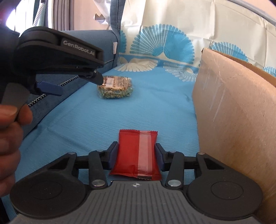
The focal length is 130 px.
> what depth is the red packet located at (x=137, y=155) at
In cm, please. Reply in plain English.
From the lens, the red packet located at (x=137, y=155) is about 12.5 centimetres away.
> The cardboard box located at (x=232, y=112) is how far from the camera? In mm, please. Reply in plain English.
The distance from the camera to the cardboard box located at (x=232, y=112) is 94 millimetres.
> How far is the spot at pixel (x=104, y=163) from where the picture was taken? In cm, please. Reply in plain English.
The range from the camera to the spot at pixel (x=104, y=163) is 9.1 centimetres.
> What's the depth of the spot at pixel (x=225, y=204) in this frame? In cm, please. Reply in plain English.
The depth of the spot at pixel (x=225, y=204) is 3.5 centimetres.
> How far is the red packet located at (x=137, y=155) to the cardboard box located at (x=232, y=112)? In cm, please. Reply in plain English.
Measured point to point, the red packet located at (x=137, y=155) and the cardboard box located at (x=232, y=112) are 10.2 centimetres apart.
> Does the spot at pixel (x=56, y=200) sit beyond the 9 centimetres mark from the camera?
no
